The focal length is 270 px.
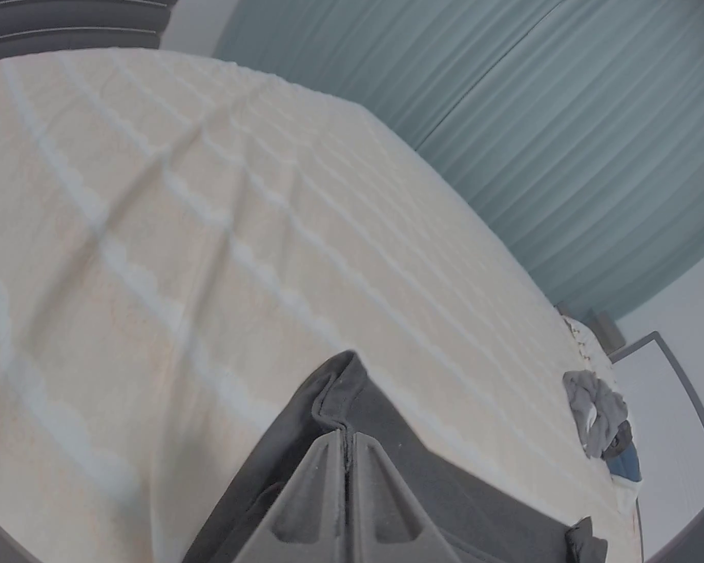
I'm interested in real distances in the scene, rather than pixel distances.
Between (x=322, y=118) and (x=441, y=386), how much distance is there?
569mm

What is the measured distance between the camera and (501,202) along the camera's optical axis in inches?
54.63

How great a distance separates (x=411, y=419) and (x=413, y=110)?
62.24 inches

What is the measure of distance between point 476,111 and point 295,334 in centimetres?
158.5

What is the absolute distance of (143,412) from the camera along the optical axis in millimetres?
90

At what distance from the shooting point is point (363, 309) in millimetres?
227

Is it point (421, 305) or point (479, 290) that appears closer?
point (421, 305)

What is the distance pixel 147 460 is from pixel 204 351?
0.061m

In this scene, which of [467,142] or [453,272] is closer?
[453,272]

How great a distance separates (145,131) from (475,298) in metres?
0.487

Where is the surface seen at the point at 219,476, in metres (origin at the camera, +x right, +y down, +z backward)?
(-0.060, 0.087, -0.093)

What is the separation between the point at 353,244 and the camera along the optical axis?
28.3cm

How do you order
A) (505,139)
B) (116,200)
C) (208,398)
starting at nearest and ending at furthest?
(208,398), (116,200), (505,139)

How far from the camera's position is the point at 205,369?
0.120 m

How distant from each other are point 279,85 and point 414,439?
73.7cm

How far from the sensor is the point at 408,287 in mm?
300

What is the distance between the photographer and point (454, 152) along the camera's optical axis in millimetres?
1357

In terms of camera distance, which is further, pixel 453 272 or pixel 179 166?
pixel 453 272

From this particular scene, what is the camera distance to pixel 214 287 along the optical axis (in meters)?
0.152

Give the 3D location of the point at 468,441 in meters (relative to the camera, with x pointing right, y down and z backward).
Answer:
(0.107, 0.144, -0.206)

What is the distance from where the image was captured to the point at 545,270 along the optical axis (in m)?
1.455

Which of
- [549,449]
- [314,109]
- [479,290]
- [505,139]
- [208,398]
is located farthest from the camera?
[505,139]

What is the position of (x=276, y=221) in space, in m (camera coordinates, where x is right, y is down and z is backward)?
(-0.066, -0.054, -0.226)
